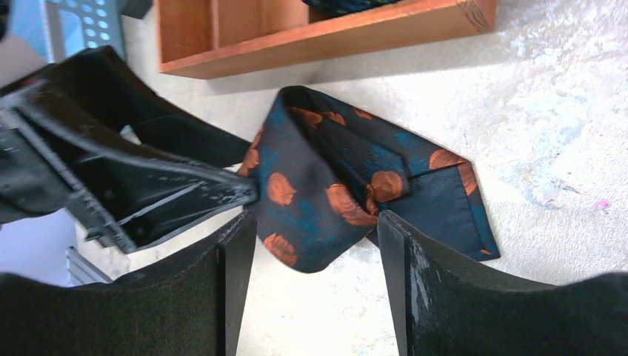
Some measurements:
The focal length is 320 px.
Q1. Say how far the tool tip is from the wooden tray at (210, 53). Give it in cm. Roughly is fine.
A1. 16

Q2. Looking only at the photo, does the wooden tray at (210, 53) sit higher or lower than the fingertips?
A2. higher

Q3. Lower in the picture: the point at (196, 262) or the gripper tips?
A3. the point at (196, 262)

